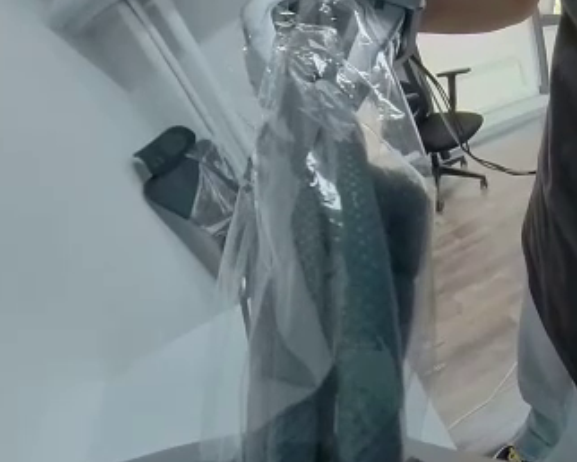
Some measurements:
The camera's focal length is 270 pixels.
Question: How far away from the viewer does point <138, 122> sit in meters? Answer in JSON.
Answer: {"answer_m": 1.65}

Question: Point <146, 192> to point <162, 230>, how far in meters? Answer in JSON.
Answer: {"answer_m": 0.19}

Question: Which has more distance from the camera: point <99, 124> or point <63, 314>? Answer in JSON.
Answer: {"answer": "point <99, 124>"}

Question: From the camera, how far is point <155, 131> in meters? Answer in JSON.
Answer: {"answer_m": 1.85}

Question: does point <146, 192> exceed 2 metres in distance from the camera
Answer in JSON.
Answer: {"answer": false}

